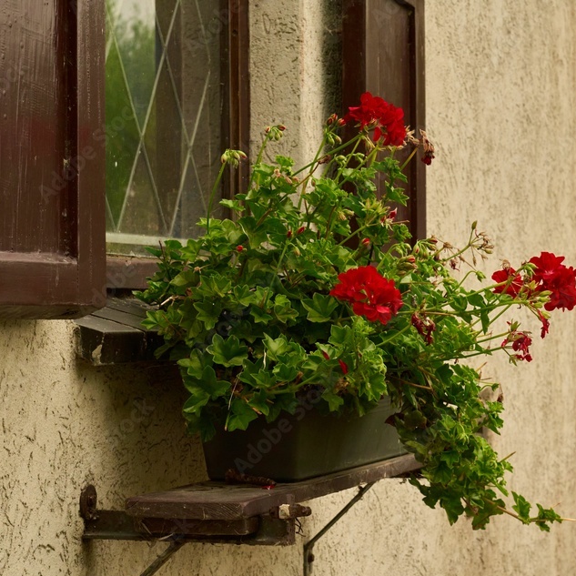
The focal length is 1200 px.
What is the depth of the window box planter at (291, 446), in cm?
205.9
